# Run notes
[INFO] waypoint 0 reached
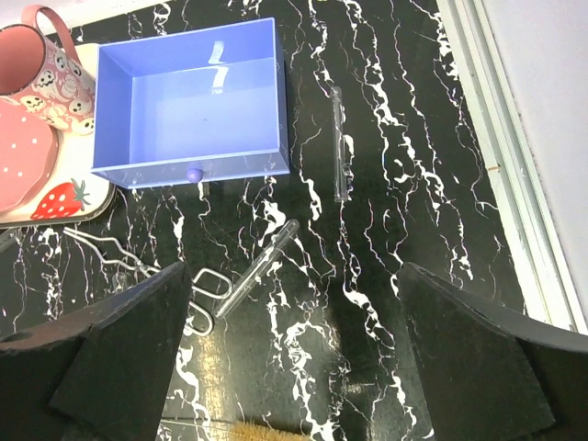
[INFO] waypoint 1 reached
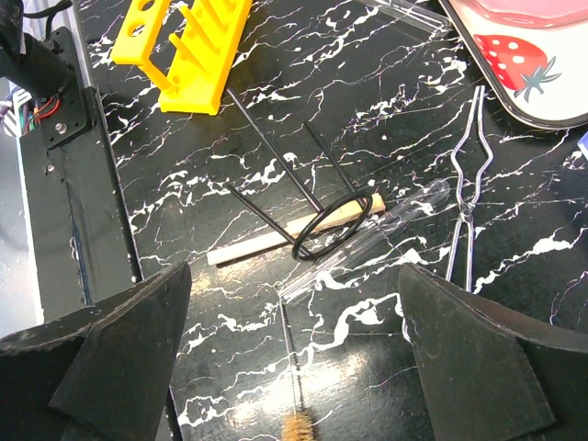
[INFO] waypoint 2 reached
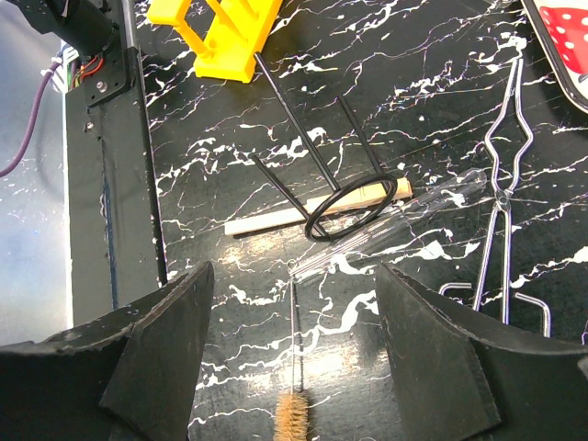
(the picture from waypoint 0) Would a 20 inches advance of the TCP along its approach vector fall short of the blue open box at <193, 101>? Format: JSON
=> {"estimate": false}
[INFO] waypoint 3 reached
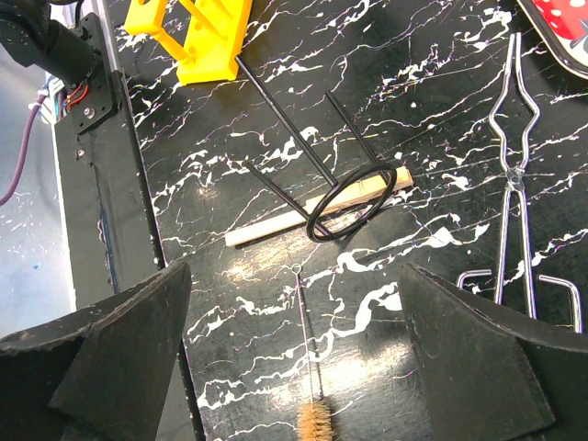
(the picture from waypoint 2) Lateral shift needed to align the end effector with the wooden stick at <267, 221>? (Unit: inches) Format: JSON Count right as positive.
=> {"right_in": -1.0}
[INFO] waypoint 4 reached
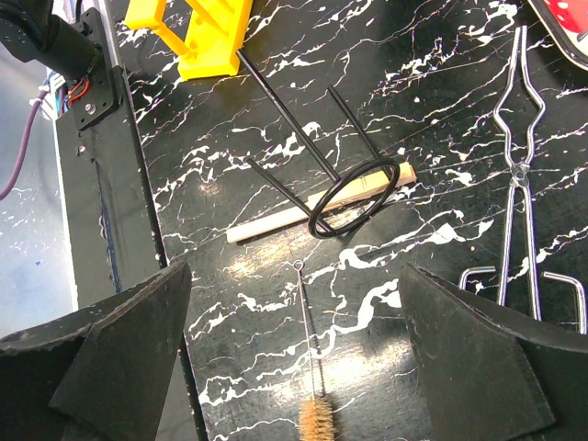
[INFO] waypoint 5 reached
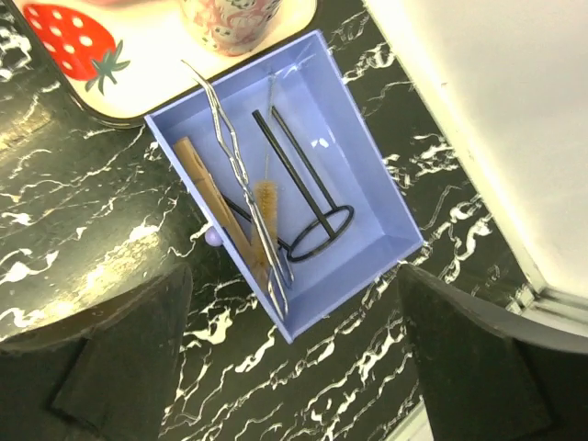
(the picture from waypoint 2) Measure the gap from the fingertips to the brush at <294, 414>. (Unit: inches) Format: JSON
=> {"estimate_in": 7.3}
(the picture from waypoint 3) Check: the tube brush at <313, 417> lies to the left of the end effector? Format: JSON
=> {"estimate": false}
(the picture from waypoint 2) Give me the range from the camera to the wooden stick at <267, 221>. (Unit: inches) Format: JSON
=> {"estimate_in": 13.4}
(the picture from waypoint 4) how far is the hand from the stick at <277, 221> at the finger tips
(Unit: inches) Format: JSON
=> {"estimate_in": 7.0}
